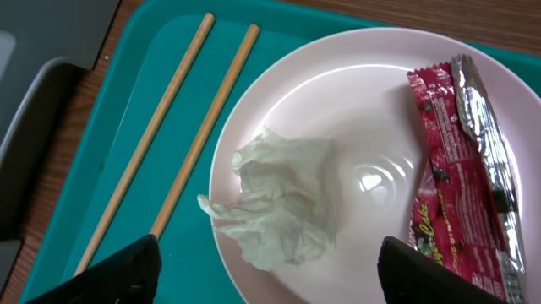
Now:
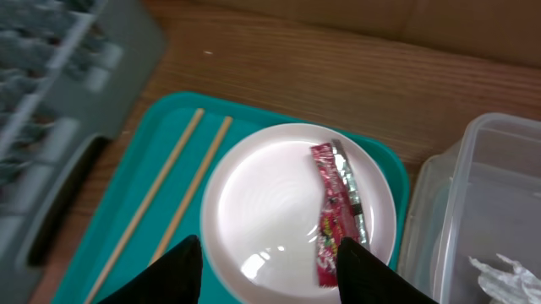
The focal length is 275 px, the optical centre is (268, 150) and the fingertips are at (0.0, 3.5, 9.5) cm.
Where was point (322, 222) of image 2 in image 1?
[416, 212]
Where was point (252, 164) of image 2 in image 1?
[291, 105]
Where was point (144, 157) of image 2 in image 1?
[130, 95]
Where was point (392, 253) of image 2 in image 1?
out of view
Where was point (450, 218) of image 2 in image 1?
out of view
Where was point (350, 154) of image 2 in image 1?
[490, 87]
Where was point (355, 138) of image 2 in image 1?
[493, 54]
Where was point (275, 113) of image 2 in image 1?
[336, 14]
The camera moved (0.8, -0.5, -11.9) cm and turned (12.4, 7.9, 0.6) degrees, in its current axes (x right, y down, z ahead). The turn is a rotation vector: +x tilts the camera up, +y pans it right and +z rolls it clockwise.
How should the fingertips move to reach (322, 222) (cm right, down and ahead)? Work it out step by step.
Match in image 1: (416, 212)
Lens distortion: small
Corrected for the turn = (416, 212) rotated by (-12.4, -7.9, -0.6) degrees = (380, 271)
Parallax in x = 380 - 322 = 58 px
Pixels from centre = 380 - 268 = 112 px
Depth = (focal length * move right - pixels from centre * move ahead) / parallax = (275 * 0.8 - 112 * (-11.9)) / 58 = (220 - (-1332.8)) / 58 = 1552.8 / 58 = 26.8 cm
Right of the camera = (x - centre x) * depth / focal length = (322 - 268) * 26.8 / 275 = 5.3 cm
Down from the camera = (y - centre y) * depth / focal length = (222 - 150) * 26.8 / 275 = 7.0 cm
Offset = (right, down, depth) - fingertips = (5.3, 7.0, 26.8) - (0.0, 3.5, 9.5) = (5.3, 3.5, 17.3) cm
If I closed now, would that point be between the fingertips? no
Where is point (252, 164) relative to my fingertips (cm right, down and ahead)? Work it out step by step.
Match in image 1: (291, 105)
Lens distortion: small
Corrected for the turn = (291, 105) rotated by (-12.4, -7.9, -0.6) degrees = (253, 165)
Parallax in x = 253 - 252 = 1 px, too small to triangulate
Depth ≈ 29.2 cm
Right of the camera = (x - centre x) * depth / focal length = (252 - 268) * 29.2 / 275 = -1.7 cm
Down from the camera = (y - centre y) * depth / focal length = (164 - 150) * 29.2 / 275 = 1.5 cm
Offset = (right, down, depth) - fingertips = (-1.7, 1.5, 29.2) - (0.0, 3.5, 9.5) = (-1.7, -2.0, 19.7) cm
If I closed now, would that point be between the fingertips? no
